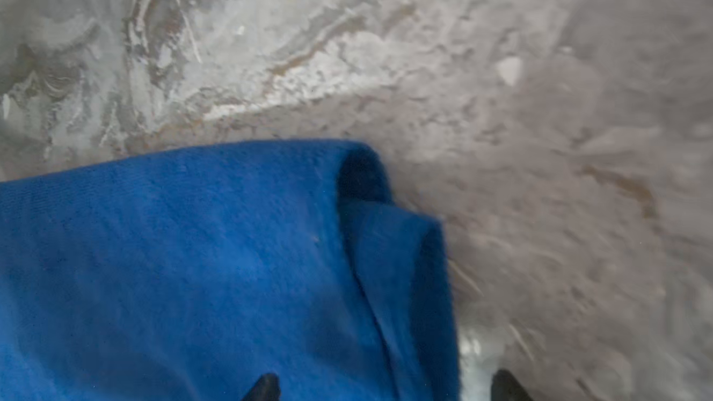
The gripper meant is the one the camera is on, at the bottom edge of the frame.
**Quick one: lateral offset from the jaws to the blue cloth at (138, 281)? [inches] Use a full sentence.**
The TCP must translate sideways to align with the blue cloth, by 3.7in left.

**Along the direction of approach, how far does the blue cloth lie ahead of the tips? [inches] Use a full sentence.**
To be level with the blue cloth, the gripper must still advance 1.9in.

